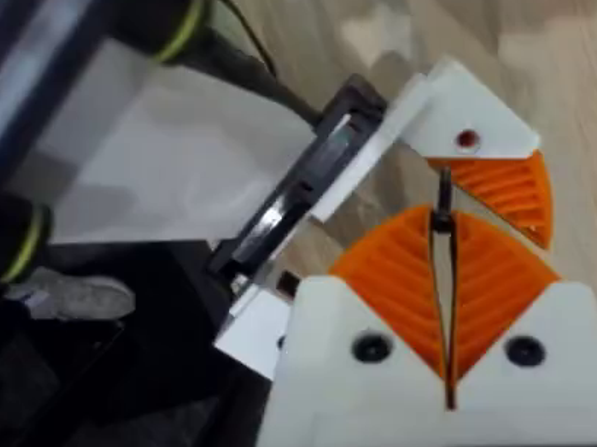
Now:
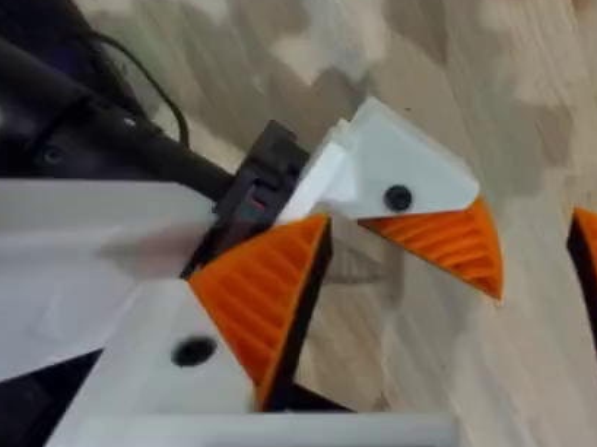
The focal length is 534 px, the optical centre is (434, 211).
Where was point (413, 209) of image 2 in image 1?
[480, 153]
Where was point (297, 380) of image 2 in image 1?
hidden
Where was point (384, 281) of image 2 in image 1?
hidden
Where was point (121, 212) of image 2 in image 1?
[244, 111]
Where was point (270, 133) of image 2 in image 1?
[355, 77]
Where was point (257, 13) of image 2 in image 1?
out of view
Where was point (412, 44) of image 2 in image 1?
[468, 33]
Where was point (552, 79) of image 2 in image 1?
[594, 74]
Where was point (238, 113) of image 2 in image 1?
[303, 85]
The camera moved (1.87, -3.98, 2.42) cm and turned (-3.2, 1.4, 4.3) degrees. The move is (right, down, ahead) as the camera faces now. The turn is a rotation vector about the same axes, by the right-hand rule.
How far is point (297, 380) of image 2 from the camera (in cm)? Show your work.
Match in image 1: hidden, so can't triangulate
Depth by eye ≈ 45.0 cm
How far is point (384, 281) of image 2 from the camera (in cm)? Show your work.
Match in image 1: hidden, so can't triangulate
Depth by eye ≈ 41.3 cm
